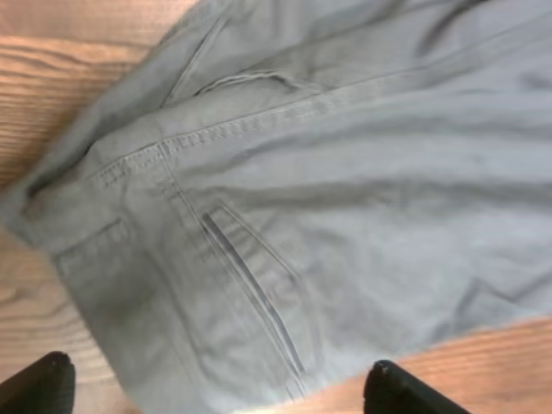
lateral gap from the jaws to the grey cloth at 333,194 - right 80 millimetres
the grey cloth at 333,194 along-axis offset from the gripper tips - 212 millimetres
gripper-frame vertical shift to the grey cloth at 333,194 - down 40 millimetres
